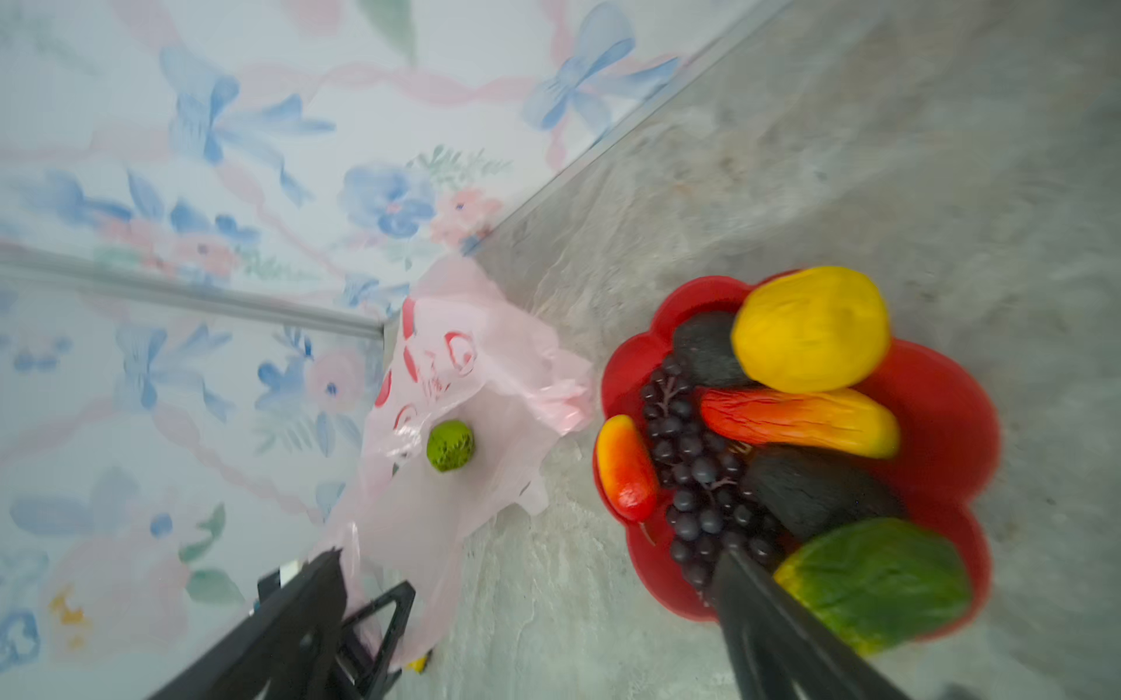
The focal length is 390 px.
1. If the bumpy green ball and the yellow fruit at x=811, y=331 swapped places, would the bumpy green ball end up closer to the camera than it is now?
yes
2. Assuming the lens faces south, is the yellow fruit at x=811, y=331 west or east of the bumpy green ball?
west
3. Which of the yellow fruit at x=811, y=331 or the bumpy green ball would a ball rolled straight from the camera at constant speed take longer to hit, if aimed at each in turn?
the bumpy green ball
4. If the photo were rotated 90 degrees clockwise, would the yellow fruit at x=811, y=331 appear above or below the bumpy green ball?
below
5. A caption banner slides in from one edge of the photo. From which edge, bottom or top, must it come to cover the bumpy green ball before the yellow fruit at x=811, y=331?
bottom
